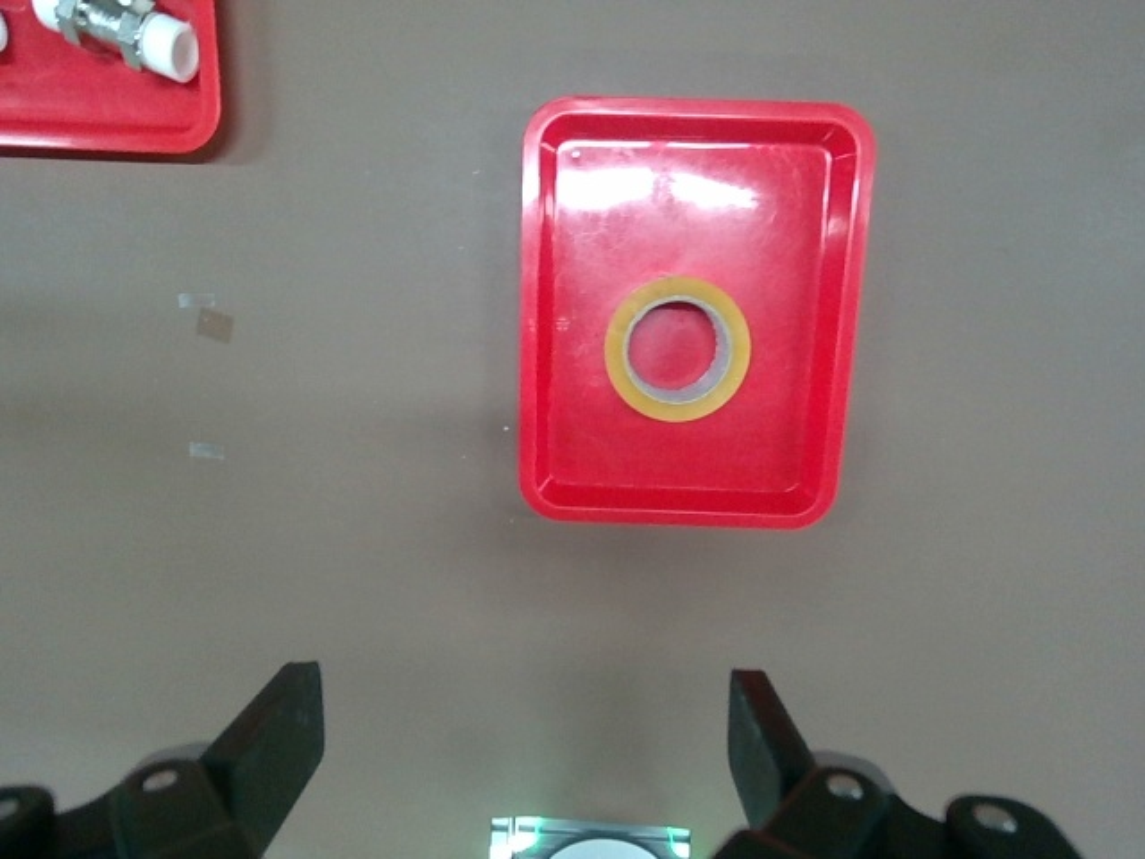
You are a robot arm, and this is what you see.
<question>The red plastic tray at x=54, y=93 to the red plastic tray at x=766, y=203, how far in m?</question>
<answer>0.574 m</answer>
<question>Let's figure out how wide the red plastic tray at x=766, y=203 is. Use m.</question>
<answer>0.258 m</answer>
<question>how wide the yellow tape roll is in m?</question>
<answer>0.113 m</answer>
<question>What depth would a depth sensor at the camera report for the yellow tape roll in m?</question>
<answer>0.538 m</answer>
